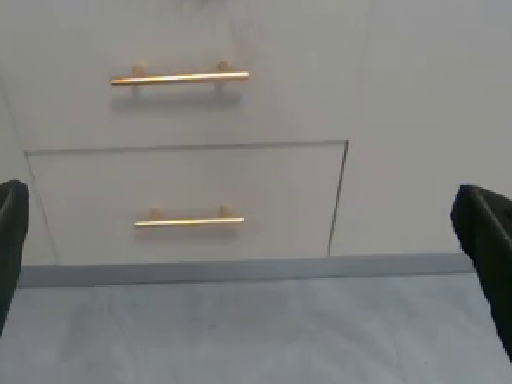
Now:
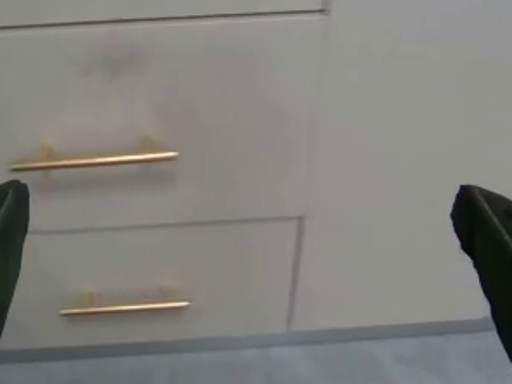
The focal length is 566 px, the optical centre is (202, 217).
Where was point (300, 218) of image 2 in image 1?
[346, 143]
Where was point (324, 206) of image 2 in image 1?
[366, 133]
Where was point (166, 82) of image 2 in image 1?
[244, 12]
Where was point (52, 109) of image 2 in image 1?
[149, 35]
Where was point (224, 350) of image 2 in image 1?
[266, 279]
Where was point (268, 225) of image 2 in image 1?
[317, 150]
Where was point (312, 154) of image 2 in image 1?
[359, 83]
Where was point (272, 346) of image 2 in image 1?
[309, 277]
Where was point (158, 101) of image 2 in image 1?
[236, 29]
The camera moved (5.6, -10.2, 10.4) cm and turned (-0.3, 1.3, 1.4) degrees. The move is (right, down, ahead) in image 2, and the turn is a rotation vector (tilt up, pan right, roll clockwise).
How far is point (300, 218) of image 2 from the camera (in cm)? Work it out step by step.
Match in image 1: (346, 143)
Lens distortion: small
Without the rotation = (346, 143) rotated by (0.3, -1.3, -1.4) degrees = (331, 137)
Shift in y = 137 - 218 = -81 px
Pixels from centre = 137 - 217 = -80 px
Depth = (focal length * move down - pixels from centre * move ahead) / shift = (566 * (-10.2) - (-80) * 10.4) / (-81) = (-5773.2 - (-832)) / (-81) = -4941.2 / (-81) = 61.0 cm
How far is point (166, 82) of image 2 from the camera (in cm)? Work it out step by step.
Match in image 1: (244, 12)
Lens distortion: small
Without the rotation = (244, 12) rotated by (0.3, -1.3, -1.4) degrees = (226, 8)
Shift in y = 8 - 82 = -74 px
Pixels from centre = 8 - 217 = -209 px
Depth = (focal length * move down - pixels from centre * move ahead) / shift = (566 * (-10.2) - (-209) * 10.4) / (-74) = (-5773.2 - (-2173.6)) / (-74) = -3599.6 / (-74) = 48.6 cm
